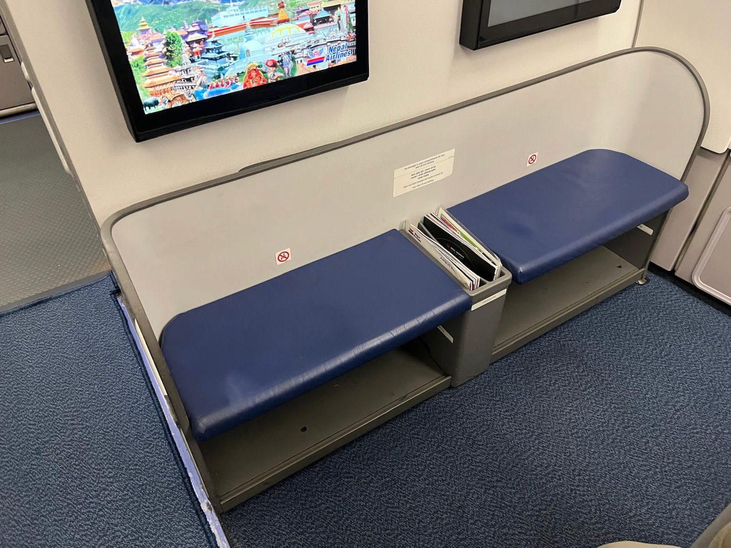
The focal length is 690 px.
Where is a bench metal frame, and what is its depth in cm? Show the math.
Pixel: (377, 368)
Edge pixels: (175, 416), (702, 140)
Size in the image = √((702 − 175)² + (416 − 140)²) = 595 px
Real size ≈ 175.4 cm
Depth = focal length × real size ÷ size in the image = 690 × 175.4 ÷ 595 = 203.4 cm
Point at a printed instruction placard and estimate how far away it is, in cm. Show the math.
Pixel: (423, 172)
Edge pixels: (393, 186), (454, 159)
Size in the image = √((454 − 393)² + (186 − 159)²) = 67 px
Real size ≈ 20.8 cm
Depth = focal length × real size ÷ size in the image = 690 × 20.8 ÷ 67 = 214.2 cm
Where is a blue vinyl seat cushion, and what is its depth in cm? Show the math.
Pixel: (304, 329)
Edge pixels: (177, 384), (442, 272)
Size in the image = √((442 − 177)² + (384 − 272)²) = 288 px
Real size ≈ 77.5 cm
Depth = focal length × real size ÷ size in the image = 690 × 77.5 ÷ 288 = 185.7 cm
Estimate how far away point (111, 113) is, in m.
1.627
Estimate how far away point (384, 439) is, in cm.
209.5
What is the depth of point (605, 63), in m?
2.369
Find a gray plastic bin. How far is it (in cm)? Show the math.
Pixel: (469, 330)
Edge pixels: (452, 385), (504, 267)
Size in the image = √((504 − 452)² + (385 − 267)²) = 129 px
Real size ≈ 39.0 cm
Depth = focal length × real size ÷ size in the image = 690 × 39.0 ÷ 129 = 208.6 cm
